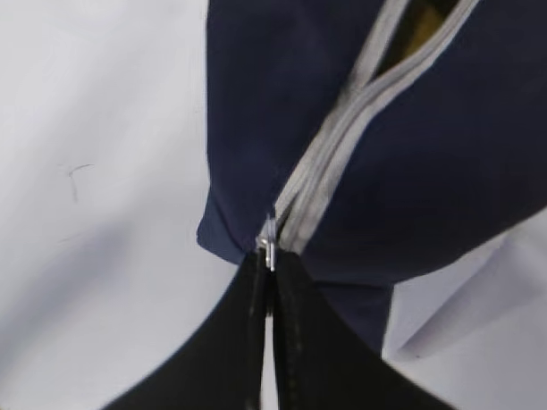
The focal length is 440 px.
Q: Need the farther of the surface at <48, 174> and the surface at <109, 4> from the camera.
A: The surface at <109, 4>
Q: Need the farther of the surface at <101, 313> and the surface at <110, 116> from the camera.
A: The surface at <110, 116>
Q: Need the farther of the surface at <45, 250> and the surface at <155, 7> from the camera.
A: The surface at <155, 7>
Q: Would you say the surface at <57, 389> lies more than 60 centimeters from where the camera is? (Y/N)
A: N
Q: Estimate the real-world distance between the surface at <155, 7> and the surface at <101, 313>.
A: 31.8 centimeters
